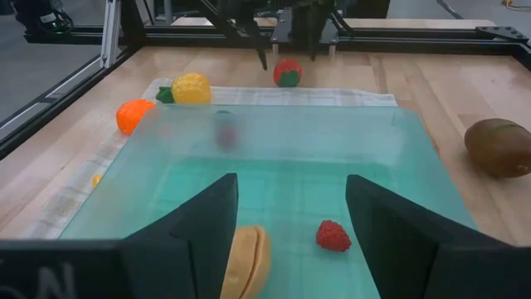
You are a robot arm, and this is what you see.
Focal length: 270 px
How far ahead, along the approach direction, is the small red berry from the gripper fingers?
A) 0.15 m B) 0.04 m C) 0.08 m
C
In the eye-in-hand camera, how far vertically is the small red berry from the gripper's approach line?
A) down: 0.08 m B) up: 0.08 m
A
how far left or right do the fingers have to go to be in line with the small red berry
A) left: 0.04 m B) right: 0.04 m
B
